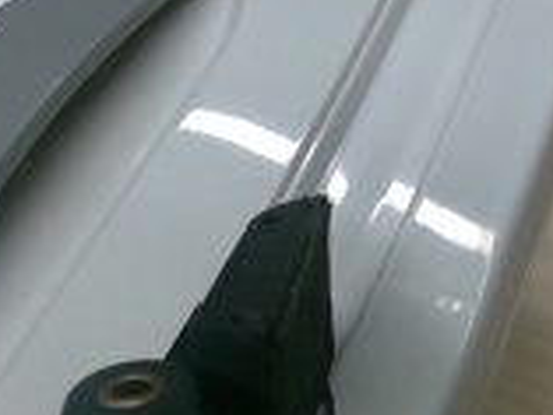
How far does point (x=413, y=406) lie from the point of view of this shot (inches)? 3.5 in.
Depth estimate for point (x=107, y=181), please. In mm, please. 135 mm.
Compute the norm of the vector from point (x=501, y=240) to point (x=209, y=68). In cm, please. 7.3 cm.
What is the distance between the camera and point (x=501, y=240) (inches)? 3.8 in.
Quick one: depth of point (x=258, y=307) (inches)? 2.9 in.
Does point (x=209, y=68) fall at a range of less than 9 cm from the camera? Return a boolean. False
